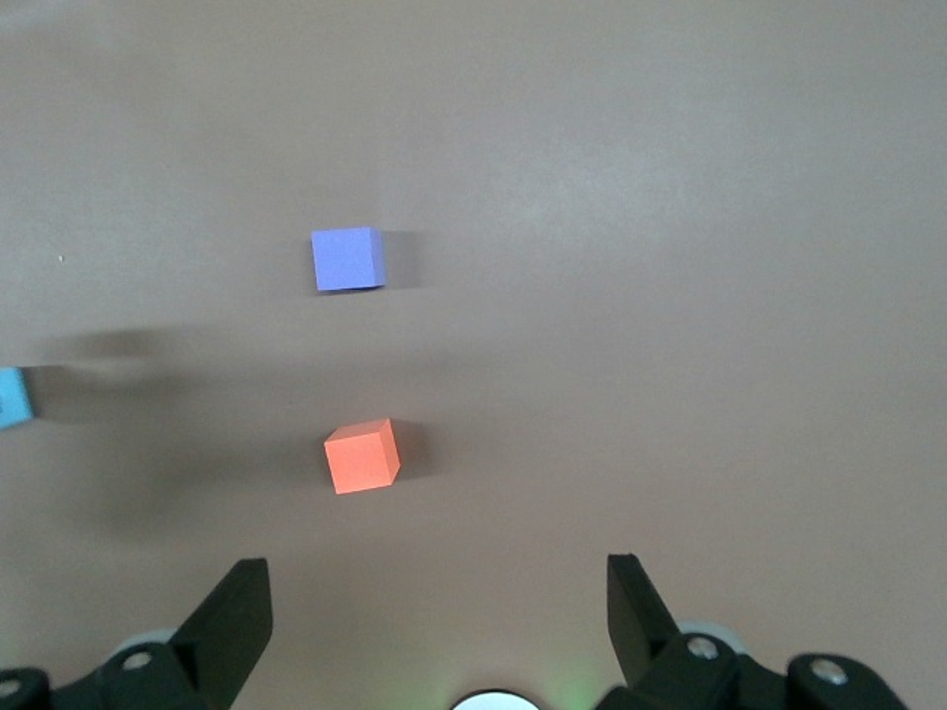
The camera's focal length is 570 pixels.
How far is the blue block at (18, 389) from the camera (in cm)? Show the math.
Actual size ≈ 6.8 cm
Edges: (18, 367), (18, 425)
Size in the image = 425 - 367 = 58 px
Distance = focal length * actual size / size in the image = 570 * 6.8 / 58 = 66.8 cm
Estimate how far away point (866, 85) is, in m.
0.597
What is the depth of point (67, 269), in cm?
65.5
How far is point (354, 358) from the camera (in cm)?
66.2
